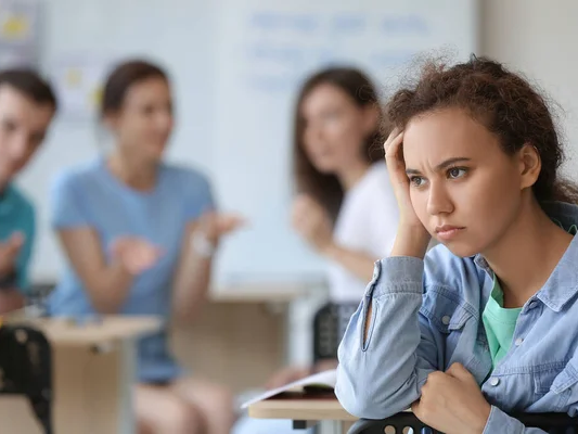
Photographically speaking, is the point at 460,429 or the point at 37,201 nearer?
the point at 460,429

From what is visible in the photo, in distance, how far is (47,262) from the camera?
28.3 ft

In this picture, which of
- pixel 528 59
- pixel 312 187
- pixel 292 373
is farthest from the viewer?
pixel 528 59

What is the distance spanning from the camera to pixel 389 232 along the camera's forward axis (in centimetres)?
537

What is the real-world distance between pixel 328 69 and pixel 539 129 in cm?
382

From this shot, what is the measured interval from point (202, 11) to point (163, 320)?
2409 millimetres

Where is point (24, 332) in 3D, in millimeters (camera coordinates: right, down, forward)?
(-697, 304, 4402)

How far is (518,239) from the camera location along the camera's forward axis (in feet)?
8.47

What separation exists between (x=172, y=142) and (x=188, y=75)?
0.35 m

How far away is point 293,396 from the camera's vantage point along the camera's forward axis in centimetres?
296

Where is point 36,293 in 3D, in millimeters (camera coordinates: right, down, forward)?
(-1014, 307, 6712)

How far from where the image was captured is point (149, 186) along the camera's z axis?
6.91m

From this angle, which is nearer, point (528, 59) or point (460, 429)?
point (460, 429)

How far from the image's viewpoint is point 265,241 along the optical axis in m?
8.21

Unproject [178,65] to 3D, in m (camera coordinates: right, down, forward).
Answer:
(-0.57, -0.77, 8.54)

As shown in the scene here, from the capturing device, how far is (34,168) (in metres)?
8.67

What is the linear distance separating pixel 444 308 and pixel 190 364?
5.60 metres

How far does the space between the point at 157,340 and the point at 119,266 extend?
33 centimetres

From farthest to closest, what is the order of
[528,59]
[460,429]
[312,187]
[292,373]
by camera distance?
[528,59] → [312,187] → [292,373] → [460,429]

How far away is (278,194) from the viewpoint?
26.9 feet

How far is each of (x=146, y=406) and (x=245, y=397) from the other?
2286mm

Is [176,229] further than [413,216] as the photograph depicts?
Yes

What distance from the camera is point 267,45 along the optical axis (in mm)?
8179
